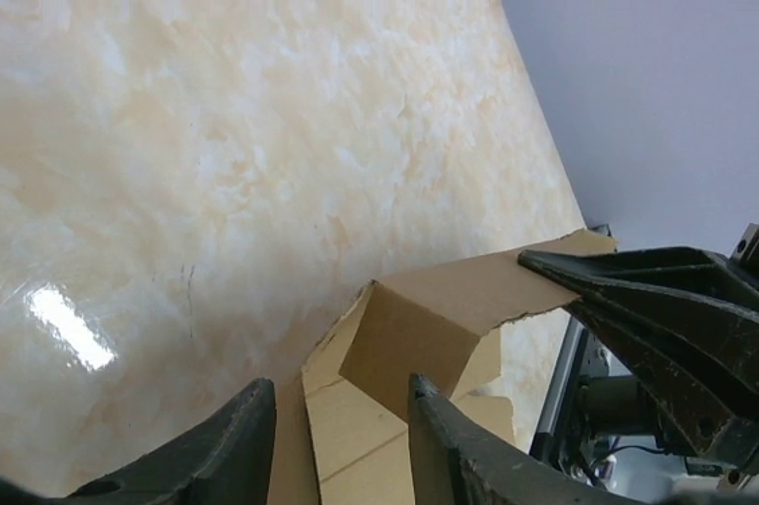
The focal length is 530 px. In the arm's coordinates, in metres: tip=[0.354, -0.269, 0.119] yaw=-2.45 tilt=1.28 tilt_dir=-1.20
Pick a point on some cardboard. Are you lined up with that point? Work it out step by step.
Cardboard: pixel (429, 321)
Spot straight below the gripper: (164, 415)
Error right in the picture: about 0.039 m
Error up in the picture: about 0.027 m
Picture right, in the arm's axes = (cos(yaw), sin(yaw)) = (cos(-2.45), sin(-2.45)) = (-0.770, -0.638)
Picture up, in the arm's axes = (-sin(yaw), cos(yaw)) = (0.638, -0.770)
Move = error right * picture right + error up * picture up = 0.039 * (-0.770, -0.638) + 0.027 * (0.638, -0.770) = (-0.013, -0.046) m
Goal = tip + move = (0.354, -0.269) + (-0.013, -0.046) = (0.341, -0.315) m
Length of the move = sqrt((-0.013)^2 + (-0.046)^2) = 0.048 m
Lined up (within 0.02 m)? 0.048 >= 0.02, so no
